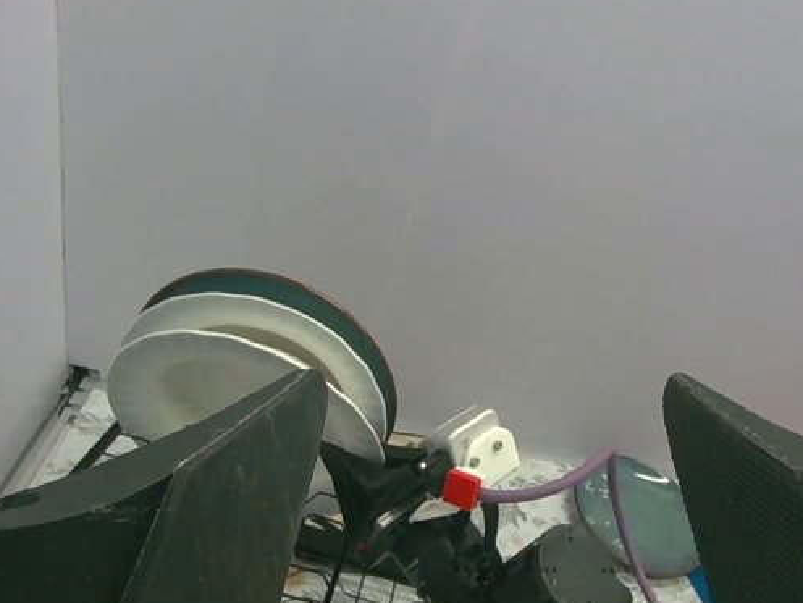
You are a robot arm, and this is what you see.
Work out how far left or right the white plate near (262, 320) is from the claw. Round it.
I'd say 16 cm left.
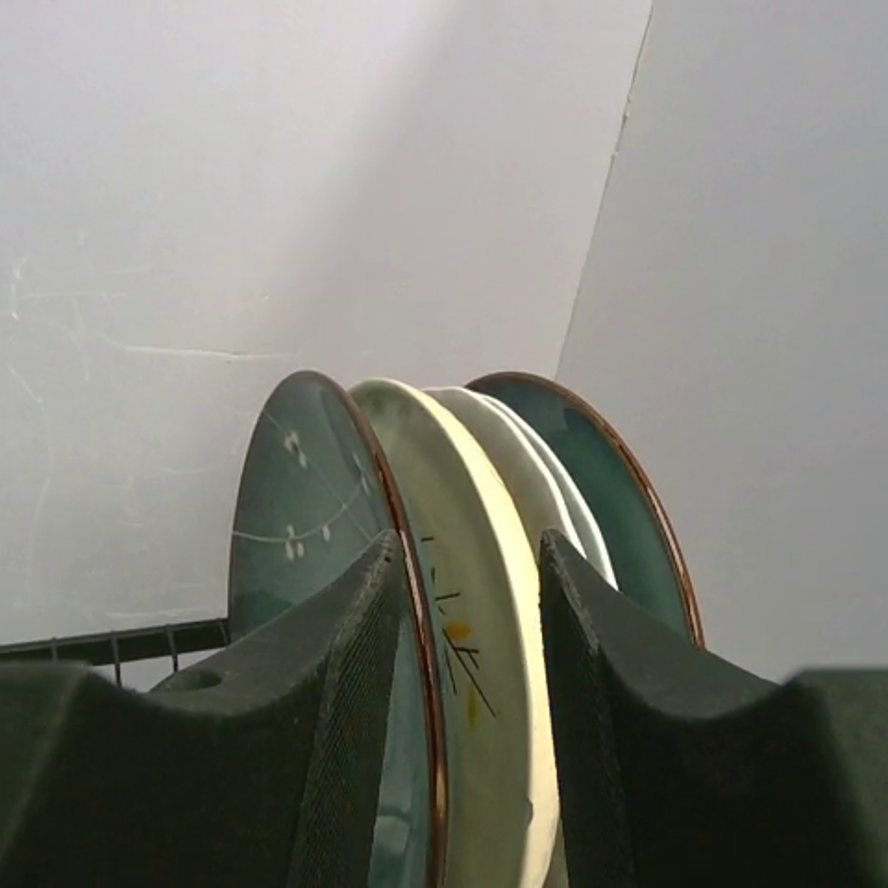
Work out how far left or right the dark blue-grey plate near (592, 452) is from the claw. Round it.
I'd say 4 cm right.
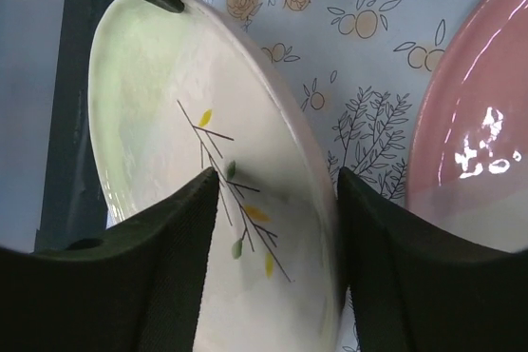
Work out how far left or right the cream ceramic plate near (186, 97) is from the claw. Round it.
I'd say 4 cm left.
